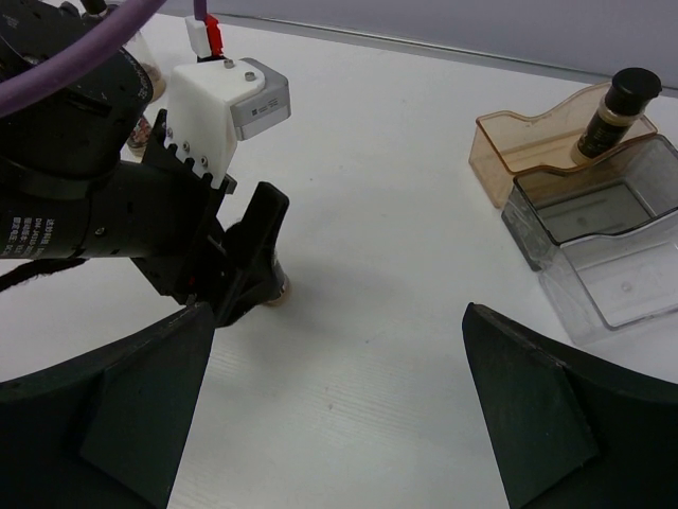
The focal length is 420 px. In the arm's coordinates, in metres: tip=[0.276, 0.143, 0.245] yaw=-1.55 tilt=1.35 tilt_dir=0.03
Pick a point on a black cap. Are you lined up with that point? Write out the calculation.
Black cap: at (637, 85)
Going straight down, the gripper lands at: (360, 409)
Error right in the image ≈ 0.263 m
Error up in the image ≈ 0.261 m
Image right, in the arm's axes = (cos(yaw), sin(yaw)) = (cos(-1.55), sin(-1.55)) = (0.021, -1.000)
Image up, in the arm's axes = (-sin(yaw), cos(yaw)) = (1.000, 0.021)
Move = error right * image right + error up * image up = 0.263 * (0.021, -1.000) + 0.261 * (1.000, 0.021) = (0.267, -0.258) m
New position = tip + move = (0.276, 0.143) + (0.267, -0.258) = (0.543, -0.115) m
Distance to move = sqrt(0.267^2 + (-0.258)^2) = 0.371 m
Lined up (within 0.02 m)? 0.371 >= 0.02, so no
